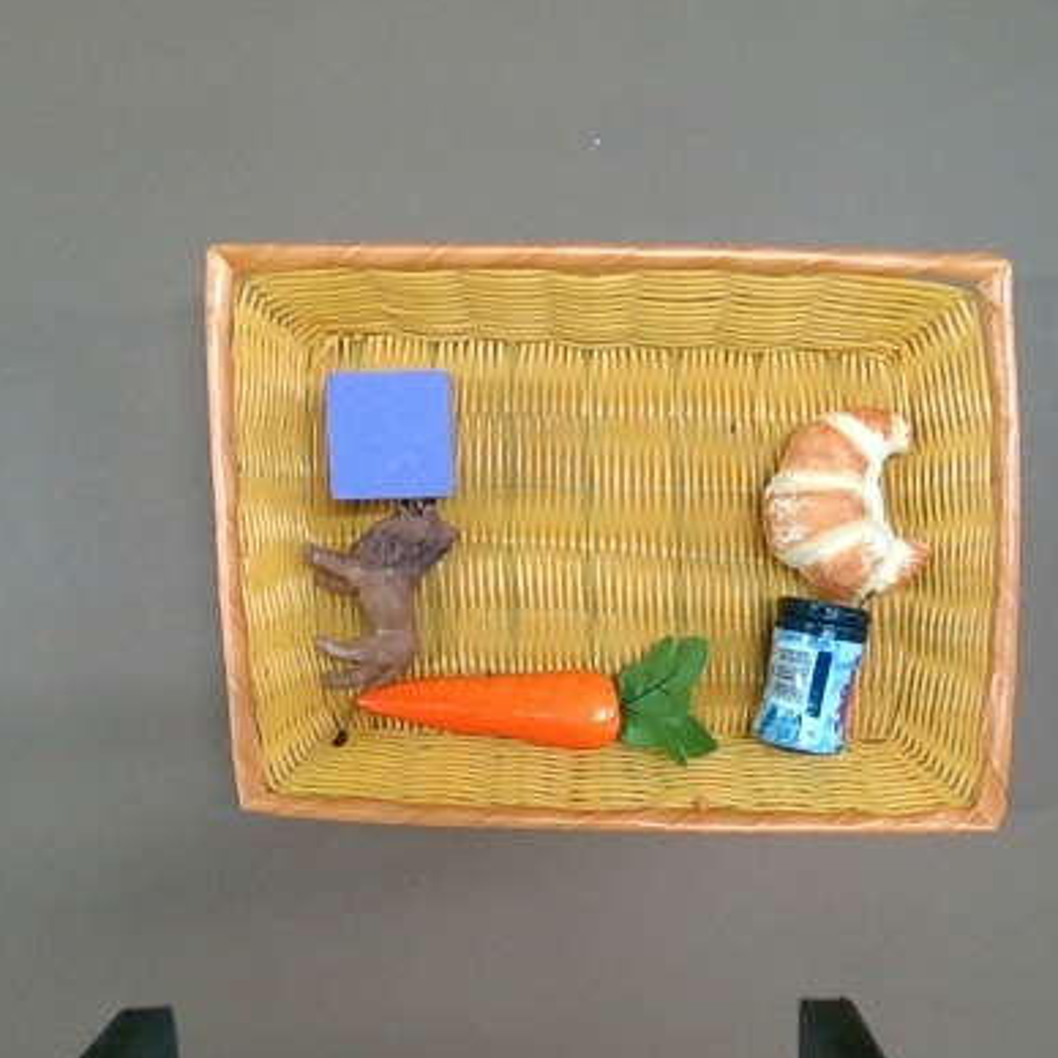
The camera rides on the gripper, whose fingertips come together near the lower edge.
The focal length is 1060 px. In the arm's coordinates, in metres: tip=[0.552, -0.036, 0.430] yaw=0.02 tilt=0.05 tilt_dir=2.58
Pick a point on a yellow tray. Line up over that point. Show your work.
Yellow tray: pixel (614, 257)
Going straight down, the gripper lands at: (564, 676)
Offset right in the image ≈ 0.028 m
Offset up in the image ≈ 0.206 m
Image right, in the arm's axes = (cos(yaw), sin(yaw)) = (cos(0.02), sin(0.02)) = (1.000, 0.020)
Image up, in the arm's axes = (-sin(yaw), cos(yaw)) = (-0.020, 1.000)
Move = offset right × image right + offset up × image up = 0.028 × (1.000, 0.020) + 0.206 × (-0.020, 1.000) = (0.024, 0.207) m
Goal = tip + move = (0.552, -0.036) + (0.024, 0.207) = (0.576, 0.171) m
Distance to move = √(0.024² + 0.207²) = 0.208 m
Lined up before the move (within 0.02 m)? 0.208 ≥ 0.02, so no
